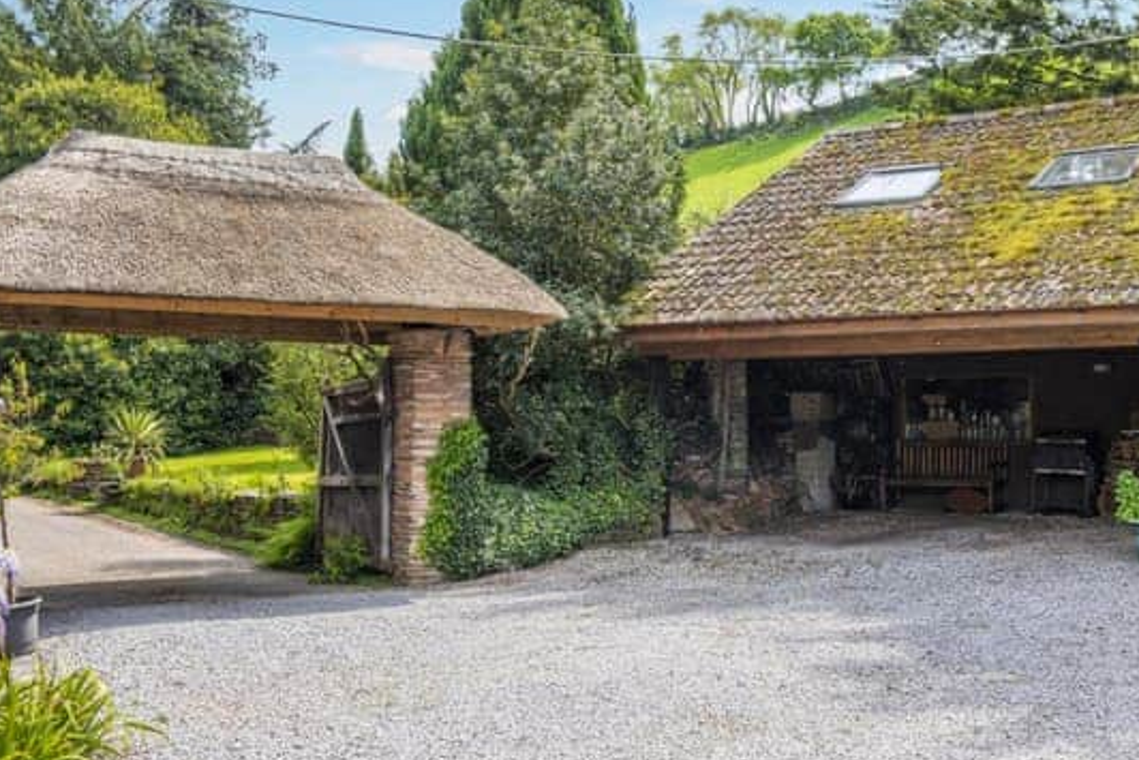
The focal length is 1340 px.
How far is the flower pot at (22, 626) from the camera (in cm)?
856.2
